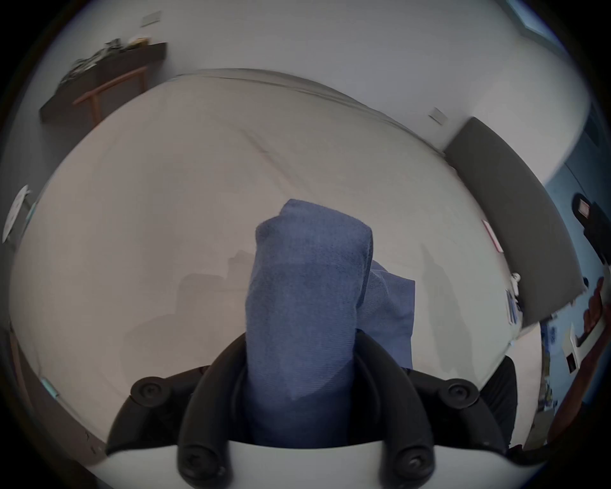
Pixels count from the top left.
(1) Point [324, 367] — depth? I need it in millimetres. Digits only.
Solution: 66
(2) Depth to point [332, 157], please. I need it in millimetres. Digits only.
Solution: 367
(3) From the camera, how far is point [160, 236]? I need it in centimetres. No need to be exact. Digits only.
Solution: 17
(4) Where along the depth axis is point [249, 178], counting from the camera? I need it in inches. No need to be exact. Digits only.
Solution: 10
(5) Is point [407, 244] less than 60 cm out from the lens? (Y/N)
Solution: Y
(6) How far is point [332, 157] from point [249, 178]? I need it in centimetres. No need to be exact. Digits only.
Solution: 20
